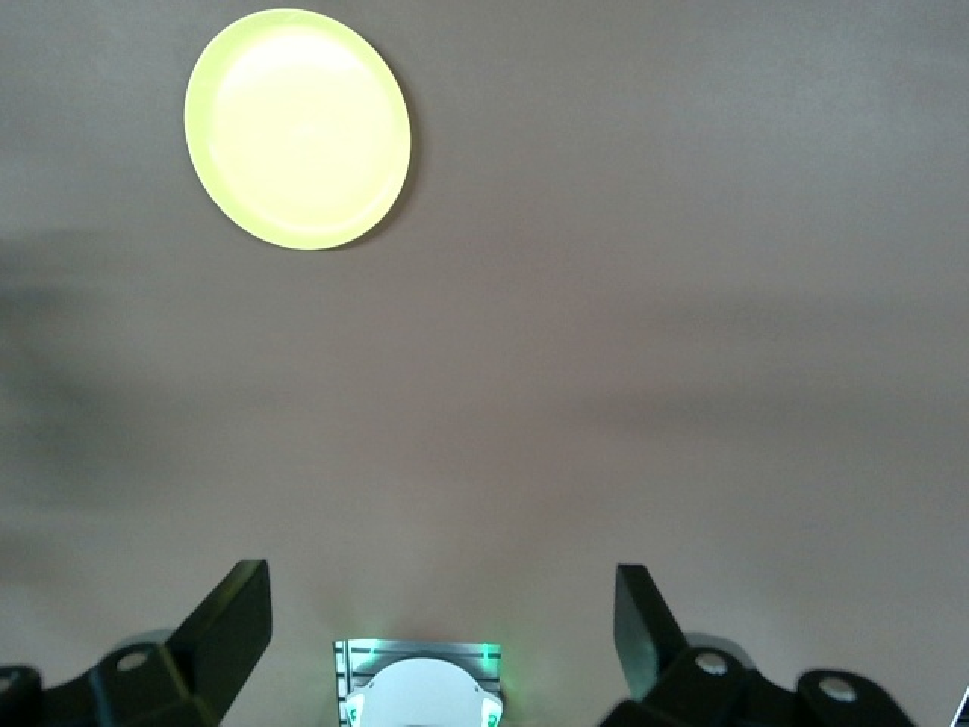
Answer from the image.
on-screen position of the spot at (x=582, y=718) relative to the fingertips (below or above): below
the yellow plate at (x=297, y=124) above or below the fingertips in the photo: above
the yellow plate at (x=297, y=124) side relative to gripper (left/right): left
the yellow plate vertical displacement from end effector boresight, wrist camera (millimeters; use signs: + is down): -223
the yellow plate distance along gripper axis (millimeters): 356
